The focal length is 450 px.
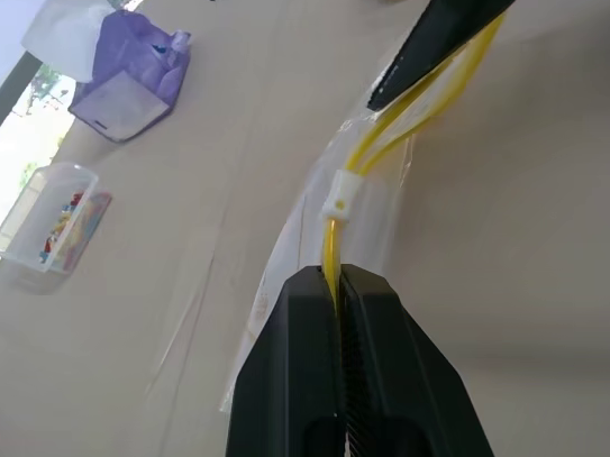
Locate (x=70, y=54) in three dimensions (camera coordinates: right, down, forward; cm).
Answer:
(-20.0, -14.9, 37.2)

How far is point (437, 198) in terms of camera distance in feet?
0.665

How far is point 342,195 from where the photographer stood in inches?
4.20

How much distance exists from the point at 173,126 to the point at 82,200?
10.1 centimetres

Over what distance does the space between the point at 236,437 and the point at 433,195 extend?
16.6cm

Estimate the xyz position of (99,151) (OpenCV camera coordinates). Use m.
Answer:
(-0.213, -0.080, 0.453)

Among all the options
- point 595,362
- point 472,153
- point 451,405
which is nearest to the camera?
point 451,405

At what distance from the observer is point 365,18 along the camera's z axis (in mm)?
303

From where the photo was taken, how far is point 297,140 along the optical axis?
279mm

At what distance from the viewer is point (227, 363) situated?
22.3 cm

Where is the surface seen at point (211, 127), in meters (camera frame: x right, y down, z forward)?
(-0.073, -0.079, 0.348)

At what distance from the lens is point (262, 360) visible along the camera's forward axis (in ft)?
0.223

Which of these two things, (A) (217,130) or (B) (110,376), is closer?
(B) (110,376)

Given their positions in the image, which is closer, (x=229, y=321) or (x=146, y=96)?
(x=229, y=321)

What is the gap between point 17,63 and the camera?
2.261 feet

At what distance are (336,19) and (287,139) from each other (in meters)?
0.106

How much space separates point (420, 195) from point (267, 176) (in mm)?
105

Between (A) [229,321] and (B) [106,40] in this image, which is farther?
(B) [106,40]

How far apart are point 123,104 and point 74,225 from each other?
0.117 meters

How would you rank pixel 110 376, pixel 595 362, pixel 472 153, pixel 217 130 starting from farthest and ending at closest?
1. pixel 217 130
2. pixel 110 376
3. pixel 472 153
4. pixel 595 362

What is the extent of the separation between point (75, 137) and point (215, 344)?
39.5cm

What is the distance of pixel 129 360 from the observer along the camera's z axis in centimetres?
26.6

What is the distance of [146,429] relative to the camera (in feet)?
0.758
